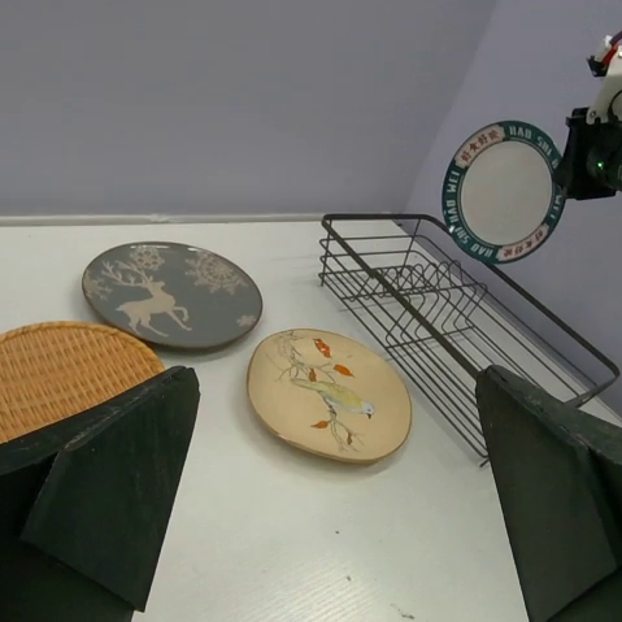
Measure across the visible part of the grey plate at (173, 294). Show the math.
Physical size ≈ 21.0 cm
Edge pixels: (81, 281), (261, 307)
Size in the image = √((261 - 81)² + (307 - 281)²) = 182 px
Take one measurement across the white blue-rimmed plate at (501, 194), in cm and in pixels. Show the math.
Physical size ≈ 19.4 cm
Edge pixels: (503, 122), (503, 262)
Size in the image = 262 - 122 = 140 px
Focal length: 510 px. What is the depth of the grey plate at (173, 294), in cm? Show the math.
Distance from the camera = focal length · physical size / size in the image = 510 · 21.0 / 182 = 58.8 cm
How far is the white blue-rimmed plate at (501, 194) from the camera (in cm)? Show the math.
Distance from the camera = focal length · physical size / size in the image = 510 · 19.4 / 140 = 70.7 cm
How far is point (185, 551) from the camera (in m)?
0.404
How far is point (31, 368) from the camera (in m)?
0.471
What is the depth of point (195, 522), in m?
0.425
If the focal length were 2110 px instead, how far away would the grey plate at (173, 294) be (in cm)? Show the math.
Distance from the camera = focal length · physical size / size in the image = 2110 · 21.0 / 182 = 243.5 cm
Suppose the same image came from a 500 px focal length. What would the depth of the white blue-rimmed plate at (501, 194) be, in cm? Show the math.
Distance from the camera = focal length · physical size / size in the image = 500 · 19.4 / 140 = 69.3 cm
